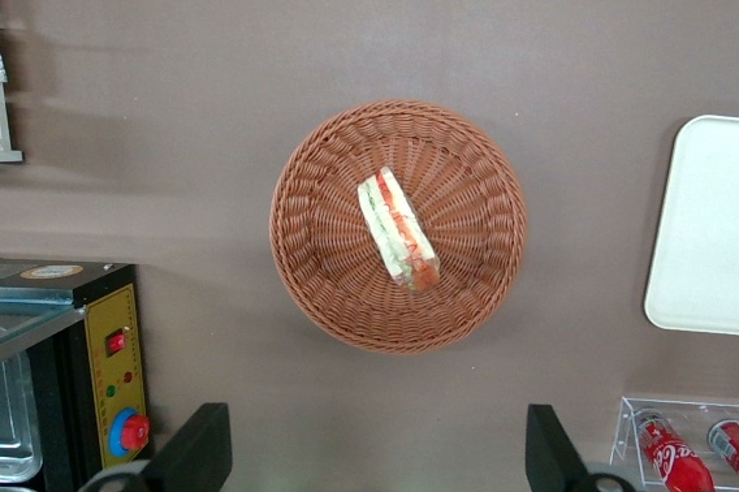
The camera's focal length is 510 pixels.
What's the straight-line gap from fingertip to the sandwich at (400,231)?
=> 37.4 centimeters.
